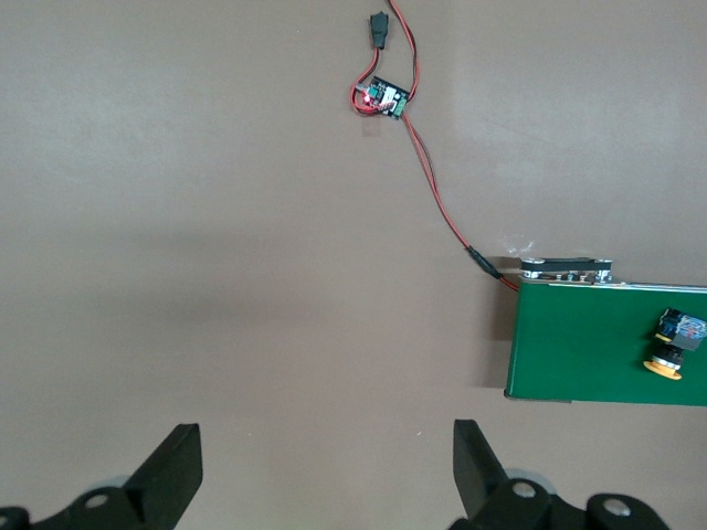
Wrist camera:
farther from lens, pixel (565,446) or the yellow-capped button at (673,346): Pixel (565,446).
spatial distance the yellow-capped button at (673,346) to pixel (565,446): 8.6 inches.
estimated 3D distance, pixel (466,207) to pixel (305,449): 16.6 inches.
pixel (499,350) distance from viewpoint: 23.5 inches.
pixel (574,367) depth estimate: 20.7 inches.
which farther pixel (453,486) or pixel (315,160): Pixel (453,486).
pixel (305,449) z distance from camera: 25.0 inches.
